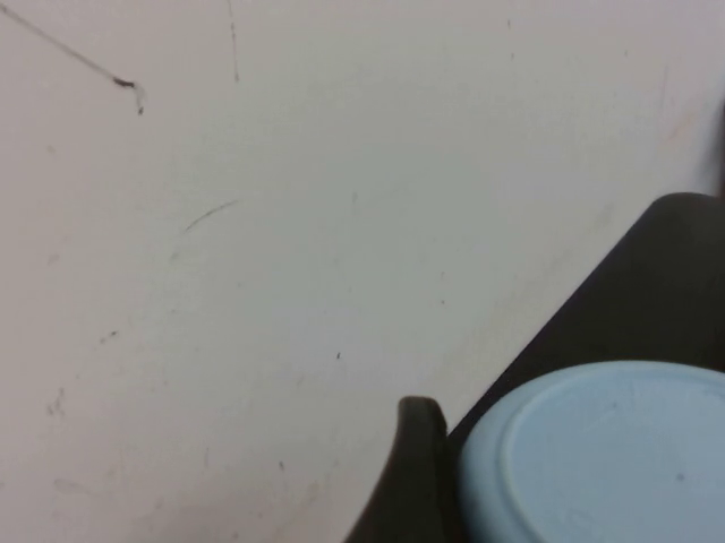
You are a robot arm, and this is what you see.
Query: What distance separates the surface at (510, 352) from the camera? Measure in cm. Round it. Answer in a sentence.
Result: Seen from the camera, the surface at (510, 352) lies at a depth of 45 cm.
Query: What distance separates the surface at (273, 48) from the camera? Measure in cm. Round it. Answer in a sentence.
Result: Seen from the camera, the surface at (273, 48) lies at a depth of 21 cm.
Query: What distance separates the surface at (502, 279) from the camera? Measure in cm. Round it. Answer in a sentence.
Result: Seen from the camera, the surface at (502, 279) lies at a depth of 40 cm.
